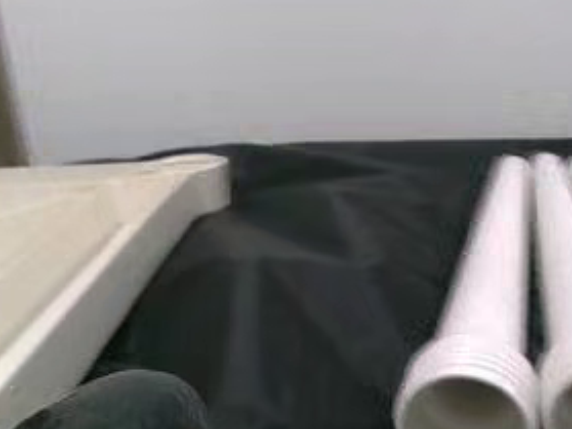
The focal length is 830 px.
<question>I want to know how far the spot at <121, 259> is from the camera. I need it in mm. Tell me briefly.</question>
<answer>The range from the camera to the spot at <121, 259> is 408 mm.</answer>
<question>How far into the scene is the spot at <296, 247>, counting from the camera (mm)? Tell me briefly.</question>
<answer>Looking through the camera, the spot at <296, 247> is about 474 mm away.</answer>
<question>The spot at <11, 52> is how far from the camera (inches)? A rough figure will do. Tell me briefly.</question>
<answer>Measured from the camera, the spot at <11, 52> is 31 in away.</answer>
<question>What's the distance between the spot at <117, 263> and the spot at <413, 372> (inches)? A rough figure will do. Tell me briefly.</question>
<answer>The spot at <413, 372> lies at a distance from the spot at <117, 263> of about 7 in.</answer>
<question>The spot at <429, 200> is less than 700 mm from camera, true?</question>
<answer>Yes.</answer>
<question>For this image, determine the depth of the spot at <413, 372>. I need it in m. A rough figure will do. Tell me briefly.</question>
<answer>The estimated depth of the spot at <413, 372> from the camera is 0.27 m.</answer>
